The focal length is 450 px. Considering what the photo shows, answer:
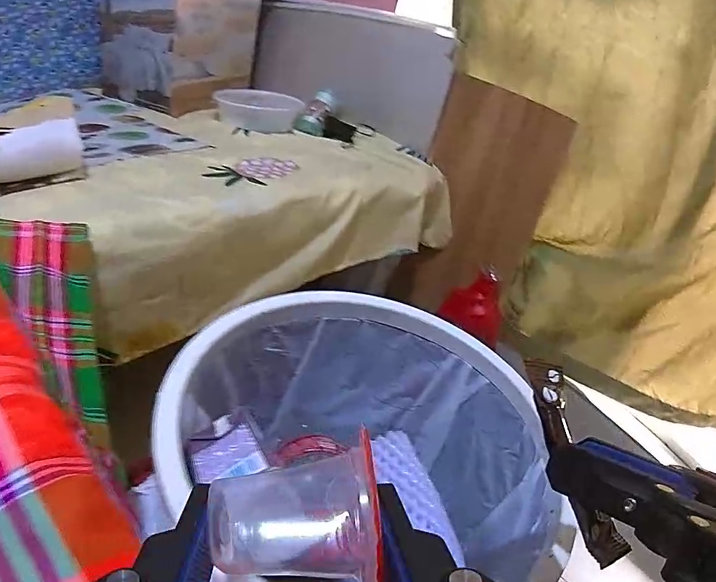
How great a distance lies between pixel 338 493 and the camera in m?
0.099

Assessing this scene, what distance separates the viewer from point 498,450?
29.7cm

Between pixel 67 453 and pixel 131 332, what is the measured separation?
1.360 ft

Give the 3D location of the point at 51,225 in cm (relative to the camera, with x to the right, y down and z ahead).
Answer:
(-33.3, -9.0, 41.2)

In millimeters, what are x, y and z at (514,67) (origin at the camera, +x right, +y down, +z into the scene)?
(373, -532, 908)

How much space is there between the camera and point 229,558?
9.1cm

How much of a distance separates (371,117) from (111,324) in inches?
33.56

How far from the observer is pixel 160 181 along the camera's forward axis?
2.086ft

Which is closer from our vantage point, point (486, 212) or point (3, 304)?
point (3, 304)

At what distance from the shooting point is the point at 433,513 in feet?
0.795

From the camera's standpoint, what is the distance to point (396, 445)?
0.278 meters

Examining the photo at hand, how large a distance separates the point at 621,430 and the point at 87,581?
1.193m

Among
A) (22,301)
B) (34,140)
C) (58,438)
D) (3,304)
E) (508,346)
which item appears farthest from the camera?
(508,346)

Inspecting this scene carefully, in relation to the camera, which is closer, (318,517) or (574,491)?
(318,517)

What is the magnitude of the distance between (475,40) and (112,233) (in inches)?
35.91

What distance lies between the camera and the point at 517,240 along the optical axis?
98.2 cm

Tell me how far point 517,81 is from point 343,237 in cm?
57.7

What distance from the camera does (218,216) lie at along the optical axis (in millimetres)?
600

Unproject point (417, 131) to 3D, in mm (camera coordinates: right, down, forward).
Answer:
(152, -393, 1043)

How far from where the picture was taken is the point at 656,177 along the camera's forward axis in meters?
0.803

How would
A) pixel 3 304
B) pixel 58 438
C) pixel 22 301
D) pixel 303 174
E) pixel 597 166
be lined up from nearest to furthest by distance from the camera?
pixel 58 438
pixel 3 304
pixel 22 301
pixel 303 174
pixel 597 166

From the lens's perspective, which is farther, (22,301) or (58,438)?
(22,301)

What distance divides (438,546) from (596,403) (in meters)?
1.126
